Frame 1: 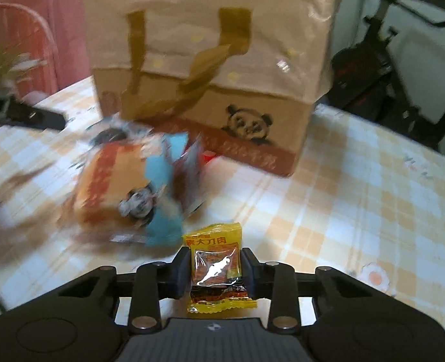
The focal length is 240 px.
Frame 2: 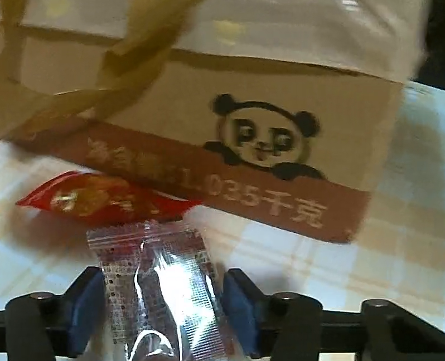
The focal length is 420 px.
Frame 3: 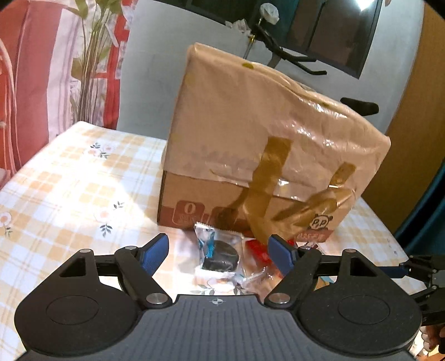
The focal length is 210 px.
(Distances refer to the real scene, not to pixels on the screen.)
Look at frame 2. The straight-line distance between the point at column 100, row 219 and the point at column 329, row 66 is 12 centimeters.
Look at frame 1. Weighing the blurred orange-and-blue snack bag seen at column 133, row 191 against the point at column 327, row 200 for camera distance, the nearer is the blurred orange-and-blue snack bag seen at column 133, row 191.
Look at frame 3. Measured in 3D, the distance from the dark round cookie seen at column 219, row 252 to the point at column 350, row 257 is 17 centimeters.
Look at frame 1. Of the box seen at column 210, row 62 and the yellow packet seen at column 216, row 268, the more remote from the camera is the box.
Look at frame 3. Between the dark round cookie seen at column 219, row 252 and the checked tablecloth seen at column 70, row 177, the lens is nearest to the dark round cookie.
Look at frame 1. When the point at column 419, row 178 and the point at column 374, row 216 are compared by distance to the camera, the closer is the point at column 374, row 216.
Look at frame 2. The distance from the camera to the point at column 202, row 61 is 16 centimeters.
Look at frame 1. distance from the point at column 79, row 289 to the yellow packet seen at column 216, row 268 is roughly 8 centimeters
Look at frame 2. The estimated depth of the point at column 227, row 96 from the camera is 17 centimeters.
